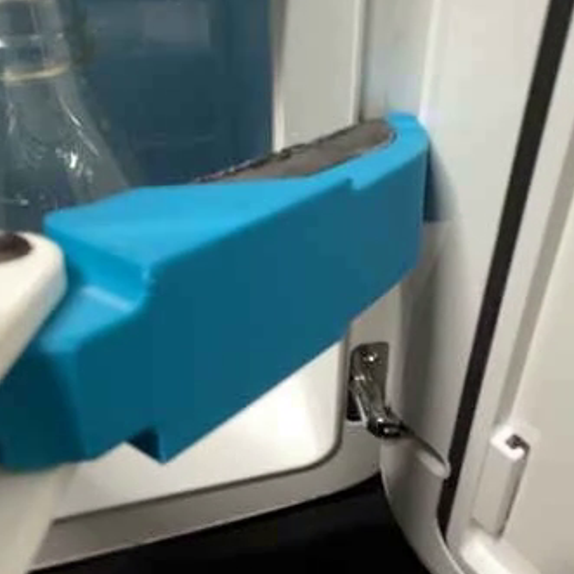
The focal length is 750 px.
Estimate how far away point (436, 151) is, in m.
0.182
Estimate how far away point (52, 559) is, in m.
0.247
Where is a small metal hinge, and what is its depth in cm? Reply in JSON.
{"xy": [382, 422], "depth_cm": 23.7}
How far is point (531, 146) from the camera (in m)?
0.156
